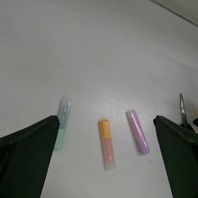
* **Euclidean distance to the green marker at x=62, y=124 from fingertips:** 243 mm
